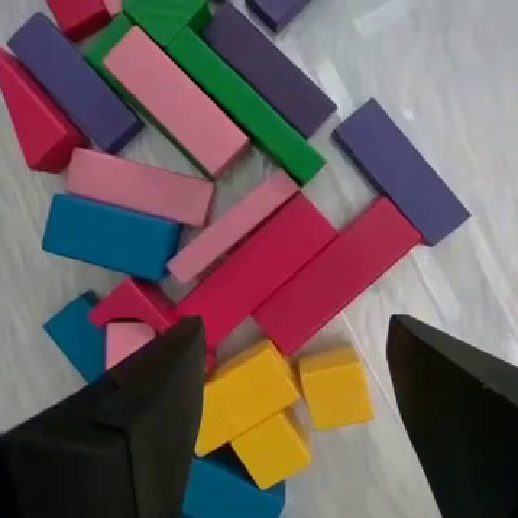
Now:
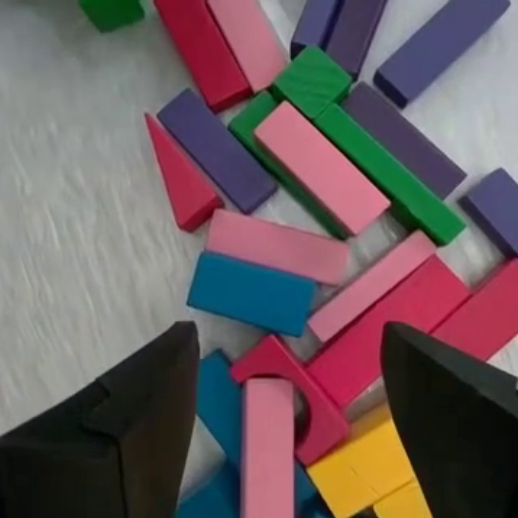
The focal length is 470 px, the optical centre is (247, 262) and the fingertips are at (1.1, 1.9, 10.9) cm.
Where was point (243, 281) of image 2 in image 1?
[100, 224]
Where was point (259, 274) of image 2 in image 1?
[115, 217]
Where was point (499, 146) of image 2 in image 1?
[378, 72]
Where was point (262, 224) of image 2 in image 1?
[125, 164]
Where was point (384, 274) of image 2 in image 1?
[246, 214]
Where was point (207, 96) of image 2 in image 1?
[60, 20]
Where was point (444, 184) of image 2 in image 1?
[310, 119]
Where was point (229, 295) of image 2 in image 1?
[85, 240]
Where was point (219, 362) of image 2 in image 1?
[83, 306]
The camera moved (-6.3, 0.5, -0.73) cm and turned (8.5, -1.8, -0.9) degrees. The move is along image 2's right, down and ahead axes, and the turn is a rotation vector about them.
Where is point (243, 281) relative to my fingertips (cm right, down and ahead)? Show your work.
Same point in image 1: (100, 224)
Lens distortion: small
Corrected for the turn = (100, 224) rotated by (-8.5, 1.8, 0.9) degrees = (116, 292)
Shift in x = 116 − 243 = -127 px
Pixels from centre = 116 − 247 = -131 px
Depth = (focal length × move right − pixels from centre × move ahead) ÷ shift = (470 × (-6.3) − (-131) × (-0.73)) ÷ (-127) = (-2961 − 95.63) ÷ (-127) = -3056.63 ÷ (-127) = 24.1 cm
Right of the camera = (x − centre x) × depth ÷ focal length = (243 − 247) × 24.1 ÷ 470 = -0.2 cm
Down from the camera = (y − centre y) × depth ÷ focal length = (281 − 262) × 24.1 ÷ 470 = 1.0 cm
From the fingertips = (right, down, depth) − fingertips = (-0.2, 1.0, 24.1) − (1.1, 1.9, 10.9) = (-1.3, -0.9, 13.2) cm
Between the fingers? no
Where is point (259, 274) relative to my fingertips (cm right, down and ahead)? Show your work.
Same point in image 1: (115, 217)
Lens distortion: small
Corrected for the turn = (115, 217) rotated by (-8.5, 1.8, 0.9) degrees = (131, 285)
Shift in x = 131 − 259 = -128 px
Pixels from centre = 131 − 247 = -116 px
Depth = (focal length × move right − pixels from centre × move ahead) ÷ shift = (470 × (-6.3) − (-116) × (-0.73)) ÷ (-128) = (-2961 − 84.68) ÷ (-128) = -3045.68 ÷ (-128) = 23.8 cm
Right of the camera = (x − centre x) × depth ÷ focal length = (259 − 247) × 23.8 ÷ 470 = 0.6 cm
Down from the camera = (y − centre y) × depth ÷ focal length = (274 − 262) × 23.8 ÷ 470 = 0.6 cm
From the fingertips = (right, down, depth) − fingertips = (0.6, 0.6, 23.8) − (1.1, 1.9, 10.9) = (-0.5, -1.3, 12.9) cm
Between the fingers? no
